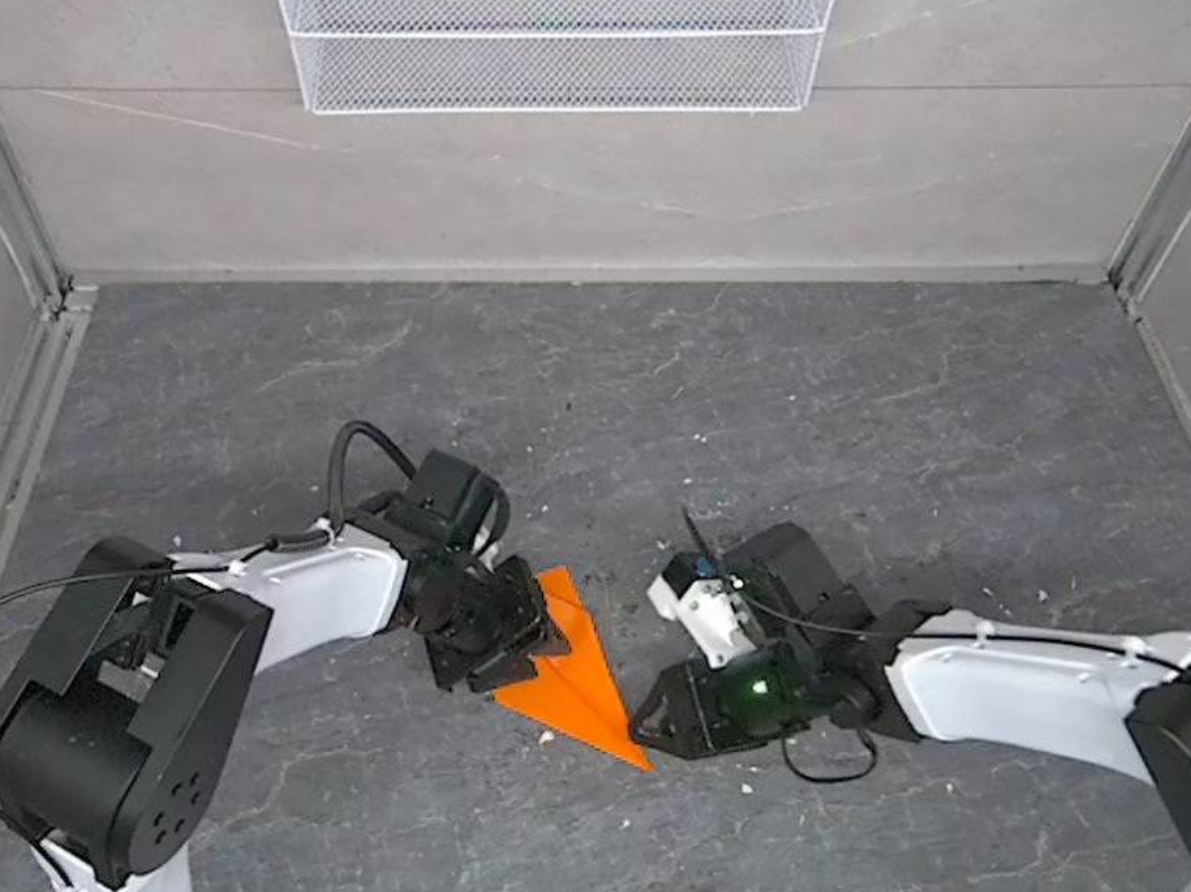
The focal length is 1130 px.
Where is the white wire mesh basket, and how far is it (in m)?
(425, 25), 0.959 m
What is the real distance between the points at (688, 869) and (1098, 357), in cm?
68.6
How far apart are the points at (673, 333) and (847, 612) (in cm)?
49.2
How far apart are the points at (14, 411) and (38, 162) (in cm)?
25.9
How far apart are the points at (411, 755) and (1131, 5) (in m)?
0.911
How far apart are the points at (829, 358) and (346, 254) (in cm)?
53.4
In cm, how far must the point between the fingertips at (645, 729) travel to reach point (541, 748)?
8.5
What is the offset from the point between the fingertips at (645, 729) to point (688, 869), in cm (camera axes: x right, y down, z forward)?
2.8, 9.0, -4.6
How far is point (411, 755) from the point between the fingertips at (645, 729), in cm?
18.6
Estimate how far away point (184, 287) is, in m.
1.228
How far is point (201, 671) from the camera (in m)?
0.501
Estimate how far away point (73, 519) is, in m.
1.043
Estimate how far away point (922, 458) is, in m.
1.092
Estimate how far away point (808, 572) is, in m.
0.745
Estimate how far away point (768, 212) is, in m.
1.217
